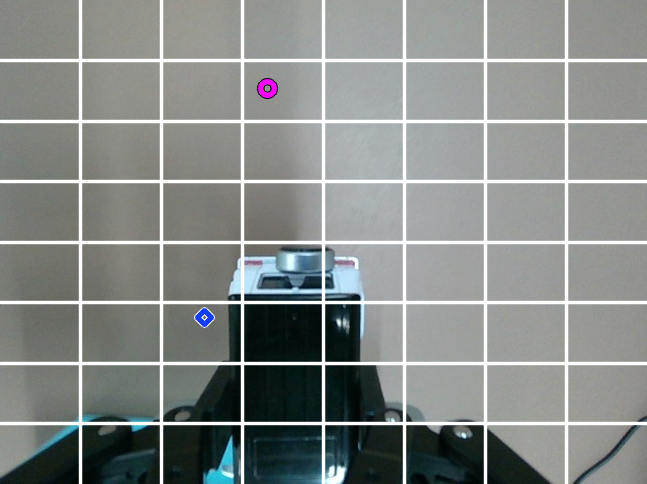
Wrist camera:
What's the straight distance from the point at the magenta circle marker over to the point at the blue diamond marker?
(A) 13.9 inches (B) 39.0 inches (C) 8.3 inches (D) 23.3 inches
C
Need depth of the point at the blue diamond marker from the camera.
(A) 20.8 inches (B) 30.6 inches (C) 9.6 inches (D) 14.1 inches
D
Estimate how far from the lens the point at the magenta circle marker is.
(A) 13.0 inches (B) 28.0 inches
A
